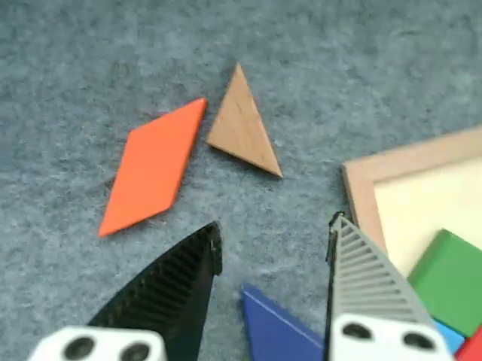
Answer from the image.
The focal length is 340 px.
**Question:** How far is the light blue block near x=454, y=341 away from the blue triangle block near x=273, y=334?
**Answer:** The light blue block near x=454, y=341 and the blue triangle block near x=273, y=334 sit about 0.080 m from each other.

